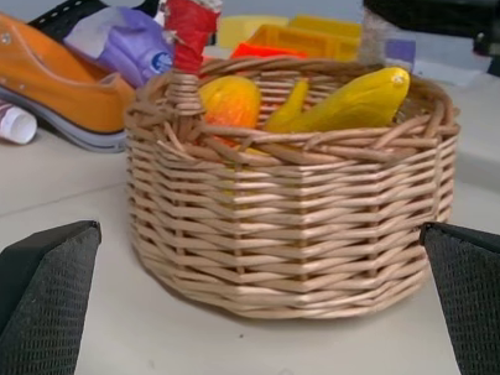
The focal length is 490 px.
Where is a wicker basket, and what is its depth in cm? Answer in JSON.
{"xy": [258, 223], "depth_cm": 23.0}
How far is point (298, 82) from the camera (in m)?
0.371
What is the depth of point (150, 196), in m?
0.267
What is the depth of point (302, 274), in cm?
23.6
